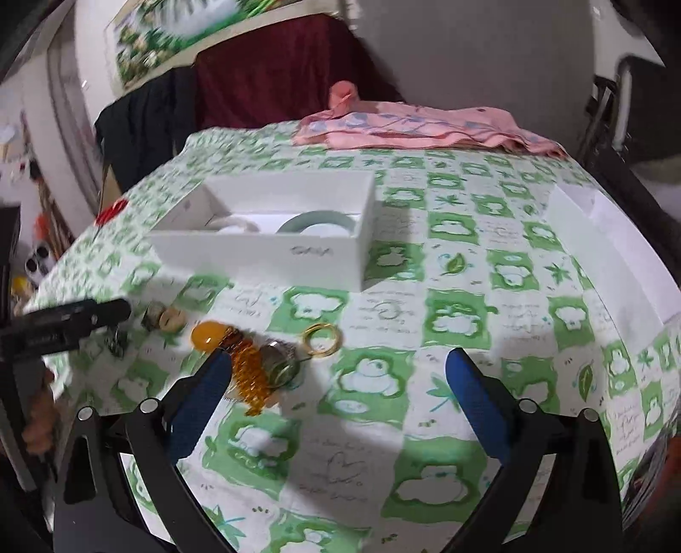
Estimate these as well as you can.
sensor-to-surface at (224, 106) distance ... 56cm
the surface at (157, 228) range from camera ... 19cm
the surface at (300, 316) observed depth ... 16cm
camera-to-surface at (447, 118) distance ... 51cm
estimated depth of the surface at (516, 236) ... 19cm
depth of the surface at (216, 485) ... 9cm
